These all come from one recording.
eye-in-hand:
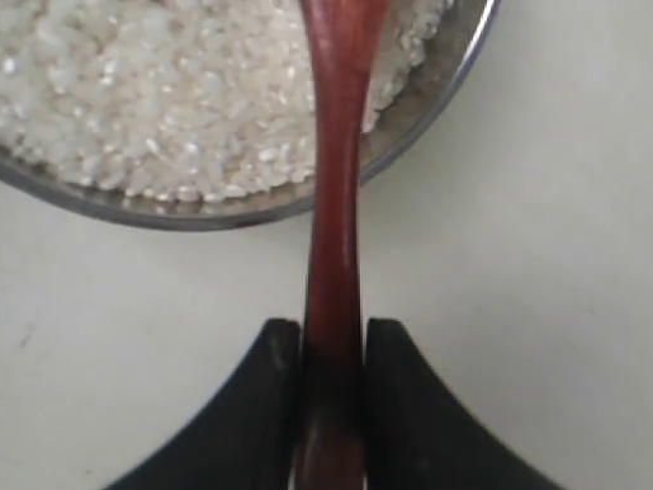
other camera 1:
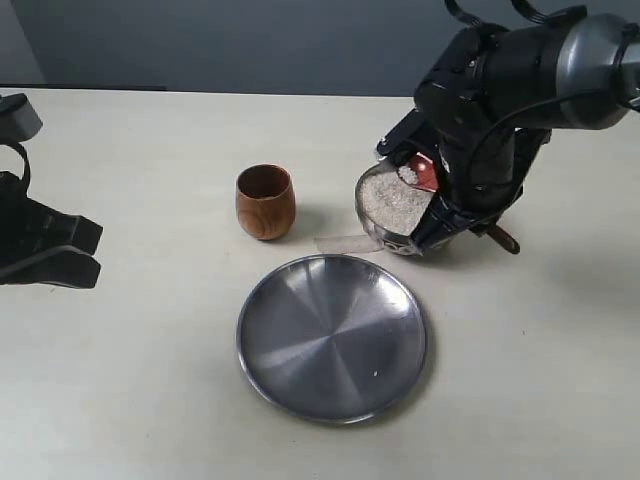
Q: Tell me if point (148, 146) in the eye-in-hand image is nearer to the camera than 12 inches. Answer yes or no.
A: yes
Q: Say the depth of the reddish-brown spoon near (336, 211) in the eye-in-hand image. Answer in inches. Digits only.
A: 4.0
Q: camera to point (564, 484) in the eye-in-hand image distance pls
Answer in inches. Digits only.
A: 13.1
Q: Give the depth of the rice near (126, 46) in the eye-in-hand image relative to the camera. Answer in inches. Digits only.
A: 4.7
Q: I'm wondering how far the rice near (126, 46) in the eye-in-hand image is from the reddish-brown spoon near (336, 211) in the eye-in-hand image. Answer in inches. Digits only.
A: 2.2
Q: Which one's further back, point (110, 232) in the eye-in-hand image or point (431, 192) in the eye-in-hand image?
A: point (431, 192) in the eye-in-hand image
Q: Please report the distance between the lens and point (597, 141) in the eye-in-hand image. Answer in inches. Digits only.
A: 10.4
